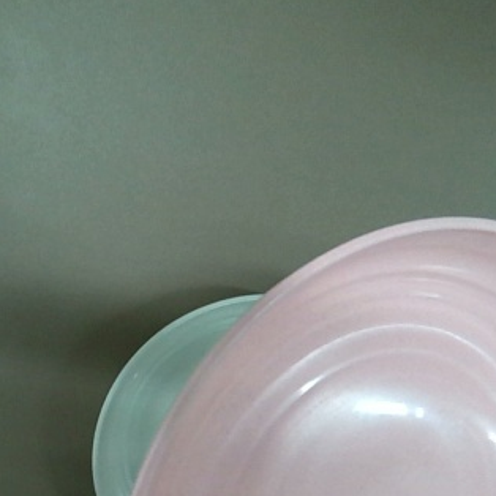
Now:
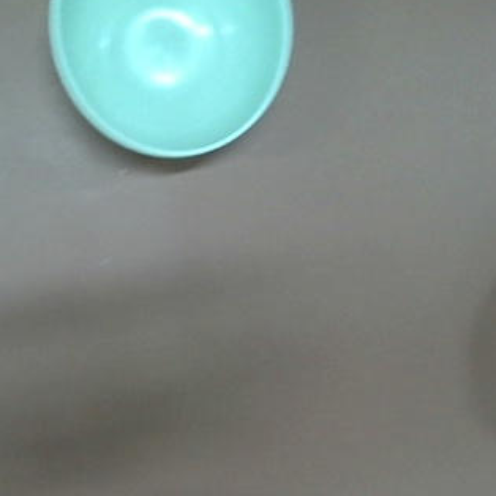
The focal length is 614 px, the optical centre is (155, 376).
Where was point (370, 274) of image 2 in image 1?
out of view
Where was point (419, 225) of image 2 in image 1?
[10, 214]
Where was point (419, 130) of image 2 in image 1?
[39, 94]
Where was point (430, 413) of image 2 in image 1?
out of view
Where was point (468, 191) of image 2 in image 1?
[85, 200]
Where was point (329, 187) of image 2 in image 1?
out of view
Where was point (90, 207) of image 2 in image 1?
out of view
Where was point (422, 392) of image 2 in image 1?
out of view
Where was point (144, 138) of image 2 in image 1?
out of view
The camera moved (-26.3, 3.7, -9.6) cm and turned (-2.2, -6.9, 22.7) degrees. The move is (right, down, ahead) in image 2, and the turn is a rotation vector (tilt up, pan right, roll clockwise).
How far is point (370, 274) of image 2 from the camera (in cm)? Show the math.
In image 1: out of view, so can't triangulate
Depth: about 44.6 cm
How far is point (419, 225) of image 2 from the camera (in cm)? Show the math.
In image 1: (10, 214)
Lens distortion: small
With the camera's turn undone = (10, 214) rotated by (2.2, 6.9, -22.7) degrees = (29, 247)
Disparity in x = 29 - 419 = -390 px
Pixels from centre = 29 - 155 = -126 px
Depth = (focal length * move right - pixels from centre * move ahead) / disparity = (614 * (-26.3) - (-126) * (-9.6)) / (-390) = (-16148.2 - 1209.6) / (-390) = -17357.8 / (-390) = 44.5 cm
